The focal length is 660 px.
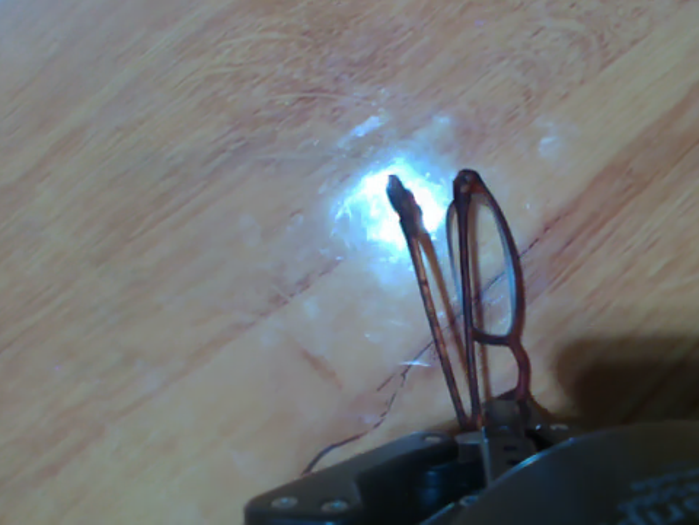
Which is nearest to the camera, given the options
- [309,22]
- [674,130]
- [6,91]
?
[674,130]

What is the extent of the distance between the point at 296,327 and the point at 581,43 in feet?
0.474

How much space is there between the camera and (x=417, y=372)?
236mm

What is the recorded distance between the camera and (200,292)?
252 millimetres

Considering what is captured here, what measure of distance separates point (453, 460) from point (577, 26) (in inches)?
6.45

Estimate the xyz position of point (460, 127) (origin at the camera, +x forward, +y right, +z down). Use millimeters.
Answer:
(236, 40, -49)

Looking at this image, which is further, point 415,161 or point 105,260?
point 105,260

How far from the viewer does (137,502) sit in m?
0.254

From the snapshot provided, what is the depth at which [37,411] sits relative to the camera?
0.861 feet

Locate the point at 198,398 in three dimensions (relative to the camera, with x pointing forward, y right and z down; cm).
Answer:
(25.1, -5.6, 5.1)

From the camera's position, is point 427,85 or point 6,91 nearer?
point 427,85

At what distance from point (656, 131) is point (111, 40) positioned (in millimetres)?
206

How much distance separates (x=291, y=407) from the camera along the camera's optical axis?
0.801 feet

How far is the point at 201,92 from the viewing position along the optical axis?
25.5 centimetres

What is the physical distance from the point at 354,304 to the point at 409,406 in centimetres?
4.2

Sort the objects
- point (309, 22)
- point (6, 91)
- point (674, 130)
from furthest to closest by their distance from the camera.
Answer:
1. point (6, 91)
2. point (309, 22)
3. point (674, 130)

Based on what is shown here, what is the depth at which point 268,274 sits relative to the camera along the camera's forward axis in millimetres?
247

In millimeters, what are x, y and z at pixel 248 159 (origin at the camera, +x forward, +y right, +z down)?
(250, -38, -38)

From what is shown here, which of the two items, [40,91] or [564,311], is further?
[40,91]

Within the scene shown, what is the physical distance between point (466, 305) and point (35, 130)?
0.591 ft

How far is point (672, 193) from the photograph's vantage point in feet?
0.727

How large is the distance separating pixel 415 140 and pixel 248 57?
2.80 inches

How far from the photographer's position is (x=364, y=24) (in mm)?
244
